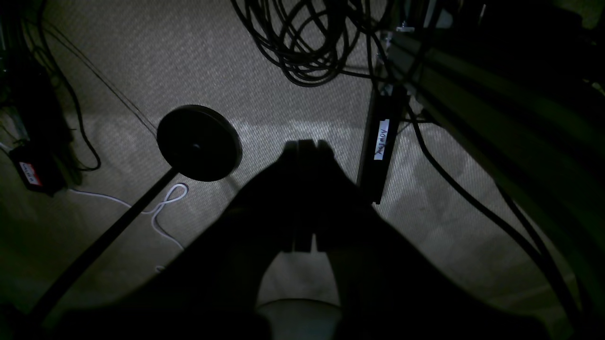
Prompt: Give me the depth of the surface at x=358, y=110.
Response: Approximately 87.7 cm.

Prompt: Less than 200 cm from the camera: is that where the surface at x=277, y=131 is?
Response: Yep.

Prompt: the depth at the surface at x=440, y=175?
Response: Approximately 100.1 cm.

Prompt: Give the 3D distance separating the surface at x=440, y=175 and the surface at x=337, y=134.
Response: Approximately 44.4 cm.

Prompt: How far away from the viewer does the surface at x=168, y=19 sit?
Response: Approximately 76.7 cm.

